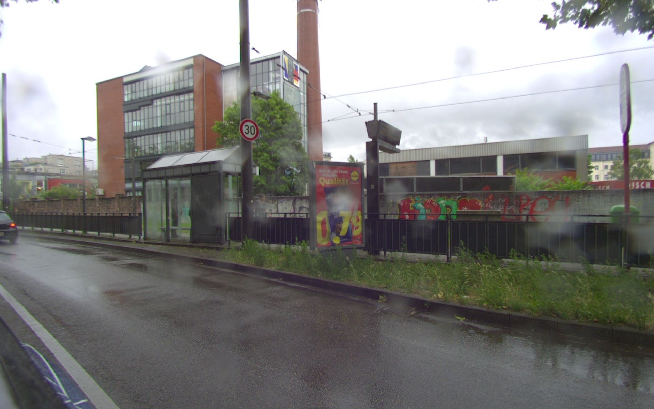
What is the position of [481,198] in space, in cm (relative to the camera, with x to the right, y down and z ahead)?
(750, -22, 1602)

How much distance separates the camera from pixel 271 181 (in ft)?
108

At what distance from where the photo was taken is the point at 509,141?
68.8 feet

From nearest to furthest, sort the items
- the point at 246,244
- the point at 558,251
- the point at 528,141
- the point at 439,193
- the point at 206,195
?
1. the point at 558,251
2. the point at 246,244
3. the point at 206,195
4. the point at 439,193
5. the point at 528,141

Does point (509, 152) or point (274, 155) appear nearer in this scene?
point (509, 152)

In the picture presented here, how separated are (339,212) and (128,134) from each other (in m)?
44.7

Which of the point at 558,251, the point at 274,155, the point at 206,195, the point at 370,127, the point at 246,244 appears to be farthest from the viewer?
the point at 274,155

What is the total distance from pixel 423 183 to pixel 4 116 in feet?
88.8

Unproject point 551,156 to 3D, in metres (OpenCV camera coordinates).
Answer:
(15.76, -3.12, 23.29)

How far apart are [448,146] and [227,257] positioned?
18229mm

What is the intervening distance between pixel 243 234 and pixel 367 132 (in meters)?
4.71

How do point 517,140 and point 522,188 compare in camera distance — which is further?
point 517,140

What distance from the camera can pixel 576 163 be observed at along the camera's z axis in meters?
21.0

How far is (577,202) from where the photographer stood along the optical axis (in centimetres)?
1518

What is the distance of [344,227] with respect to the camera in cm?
743

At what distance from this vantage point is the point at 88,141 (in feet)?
53.1

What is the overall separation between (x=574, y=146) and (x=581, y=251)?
17.1 meters

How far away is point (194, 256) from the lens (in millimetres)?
9362

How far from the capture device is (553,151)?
20.0m

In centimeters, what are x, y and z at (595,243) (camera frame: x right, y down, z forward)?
(482, 68, 598)

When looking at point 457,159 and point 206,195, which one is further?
point 457,159

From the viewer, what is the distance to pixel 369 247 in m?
7.94

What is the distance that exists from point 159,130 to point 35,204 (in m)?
17.3
